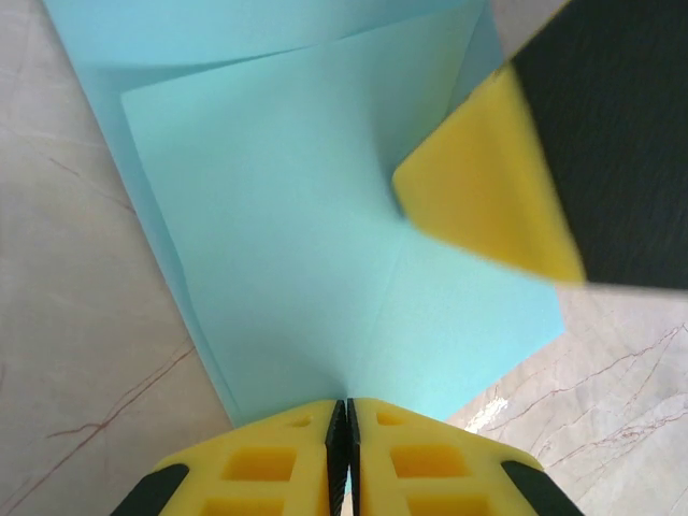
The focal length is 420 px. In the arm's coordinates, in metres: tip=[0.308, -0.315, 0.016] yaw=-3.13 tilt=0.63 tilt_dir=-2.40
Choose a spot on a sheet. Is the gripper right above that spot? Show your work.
Sheet: at (312, 237)
Spot straight below the gripper: (340, 418)
Error right in the picture ≈ -0.008 m
Error up in the picture ≈ 0.040 m
Picture right, in the arm's axes = (cos(yaw), sin(yaw)) = (cos(-3.13), sin(-3.13)) = (-1.000, -0.012)
Picture up, in the arm's axes = (-sin(yaw), cos(yaw)) = (0.012, -1.000)
Move = error right × picture right + error up × picture up = -0.008 × (-1.000, -0.012) + 0.040 × (0.012, -1.000) = (0.008, -0.040) m
Target = tip + move = (0.308, -0.315) + (0.008, -0.040) = (0.316, -0.355) m
Distance to move = √(0.008² + (-0.040)²) = 0.041 m
Lined up (within 0.02 m)? 0.041 ≥ 0.02, so no
